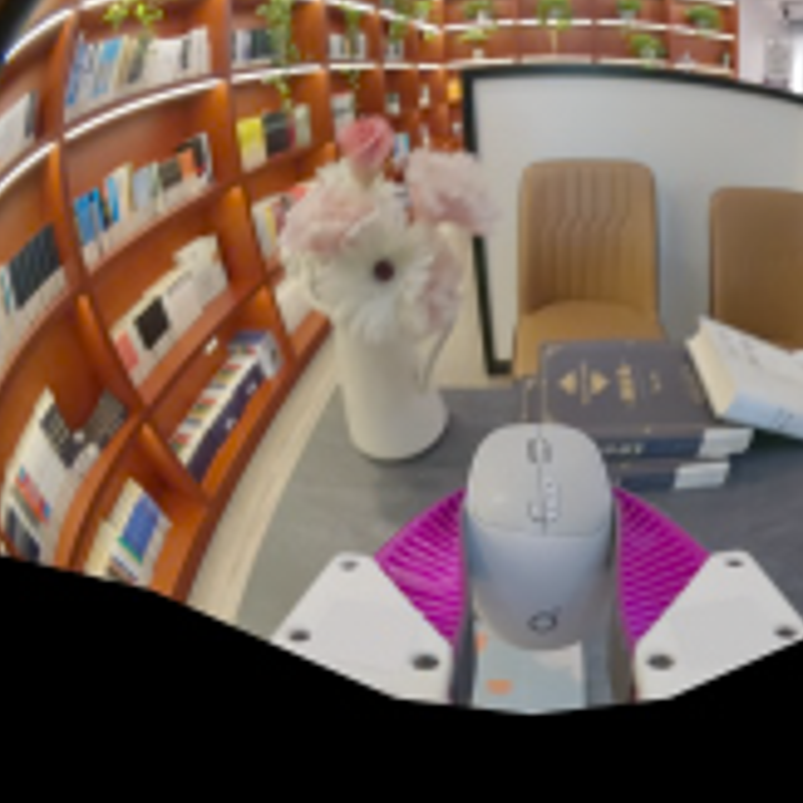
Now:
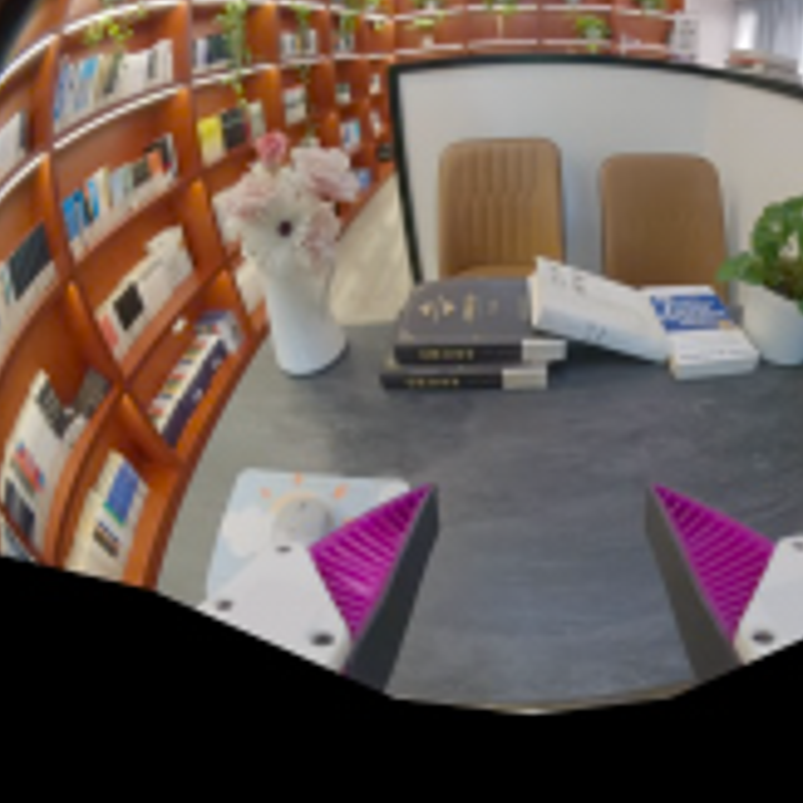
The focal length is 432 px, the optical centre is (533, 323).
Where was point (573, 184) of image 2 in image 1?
[664, 214]
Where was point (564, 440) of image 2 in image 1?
[753, 554]
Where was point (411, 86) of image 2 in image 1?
[487, 94]
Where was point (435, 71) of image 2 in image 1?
[514, 79]
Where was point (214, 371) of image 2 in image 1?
[248, 397]
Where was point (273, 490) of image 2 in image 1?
hidden
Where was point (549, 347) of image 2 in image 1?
[732, 438]
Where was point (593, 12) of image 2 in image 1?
[648, 30]
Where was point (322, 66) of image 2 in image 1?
[372, 73]
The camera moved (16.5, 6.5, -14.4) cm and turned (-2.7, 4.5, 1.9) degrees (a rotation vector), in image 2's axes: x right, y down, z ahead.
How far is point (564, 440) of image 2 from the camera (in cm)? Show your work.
Match in image 1: (753, 554)
Lens distortion: too large to triangulate
Estimated depth ≈ 51.9 cm
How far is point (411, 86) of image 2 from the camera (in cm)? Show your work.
Match in image 1: (487, 94)
Lens distortion: too large to triangulate
Estimated depth ≈ 129.3 cm
